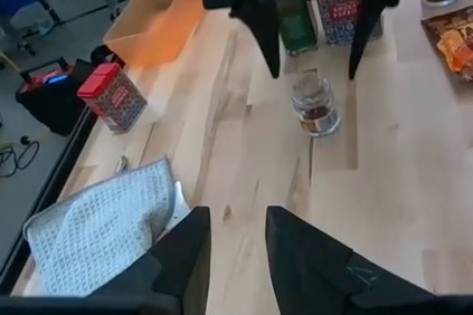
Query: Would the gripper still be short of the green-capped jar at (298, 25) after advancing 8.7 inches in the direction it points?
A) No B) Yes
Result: B
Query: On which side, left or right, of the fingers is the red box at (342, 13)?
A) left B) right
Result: B
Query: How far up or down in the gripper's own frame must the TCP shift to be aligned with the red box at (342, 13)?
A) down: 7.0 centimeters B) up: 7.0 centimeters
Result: B
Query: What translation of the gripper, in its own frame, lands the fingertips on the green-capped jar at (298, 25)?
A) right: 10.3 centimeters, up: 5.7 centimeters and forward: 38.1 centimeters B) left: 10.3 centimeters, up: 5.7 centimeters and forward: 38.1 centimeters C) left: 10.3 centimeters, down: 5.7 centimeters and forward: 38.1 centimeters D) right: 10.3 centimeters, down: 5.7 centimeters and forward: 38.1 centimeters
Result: A
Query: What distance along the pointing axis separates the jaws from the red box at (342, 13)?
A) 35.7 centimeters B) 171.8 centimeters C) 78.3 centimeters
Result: A
